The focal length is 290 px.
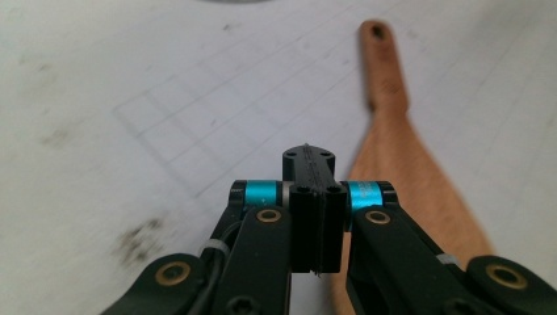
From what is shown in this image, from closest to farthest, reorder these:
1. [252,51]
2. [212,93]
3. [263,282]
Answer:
[263,282] → [212,93] → [252,51]

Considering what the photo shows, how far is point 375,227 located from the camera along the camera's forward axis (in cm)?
6.2

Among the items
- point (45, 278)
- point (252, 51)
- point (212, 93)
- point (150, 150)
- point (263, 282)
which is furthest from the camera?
point (252, 51)

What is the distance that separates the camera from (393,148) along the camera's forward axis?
158mm

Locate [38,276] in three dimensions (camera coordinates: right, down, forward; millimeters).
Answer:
(-92, 45, 108)

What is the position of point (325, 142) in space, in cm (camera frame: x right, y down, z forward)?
(2.6, -0.8, 15.9)

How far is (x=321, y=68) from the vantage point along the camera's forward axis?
19.2cm

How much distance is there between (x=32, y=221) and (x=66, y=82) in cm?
8.4

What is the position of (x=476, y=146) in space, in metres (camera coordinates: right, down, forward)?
(0.119, -0.007, 0.170)

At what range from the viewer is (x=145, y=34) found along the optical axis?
0.629 feet

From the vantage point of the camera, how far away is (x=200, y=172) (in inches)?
5.50

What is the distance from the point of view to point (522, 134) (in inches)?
7.10

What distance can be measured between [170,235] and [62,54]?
5.49 inches

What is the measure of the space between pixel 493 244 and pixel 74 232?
0.190m

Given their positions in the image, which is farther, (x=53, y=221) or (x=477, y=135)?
(x=477, y=135)

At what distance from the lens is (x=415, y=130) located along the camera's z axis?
6.75 inches

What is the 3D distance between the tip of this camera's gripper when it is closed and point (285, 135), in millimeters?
49

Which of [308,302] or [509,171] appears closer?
[308,302]

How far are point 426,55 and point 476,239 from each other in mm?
143

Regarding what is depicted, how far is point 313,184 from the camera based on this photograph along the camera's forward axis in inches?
2.89

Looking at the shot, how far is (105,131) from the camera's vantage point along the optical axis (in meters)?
0.146

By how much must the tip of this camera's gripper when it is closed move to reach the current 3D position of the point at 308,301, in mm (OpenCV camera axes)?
(2, 50, 1)

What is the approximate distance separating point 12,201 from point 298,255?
0.426ft

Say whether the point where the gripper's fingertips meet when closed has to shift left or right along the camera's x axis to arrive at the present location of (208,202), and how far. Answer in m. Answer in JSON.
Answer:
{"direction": "left", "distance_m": 0.042}

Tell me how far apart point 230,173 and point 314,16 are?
0.514 ft

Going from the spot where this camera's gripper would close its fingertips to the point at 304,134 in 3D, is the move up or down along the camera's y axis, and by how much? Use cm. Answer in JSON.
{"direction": "up", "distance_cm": 2.0}

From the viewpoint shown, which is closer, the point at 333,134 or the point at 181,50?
the point at 333,134
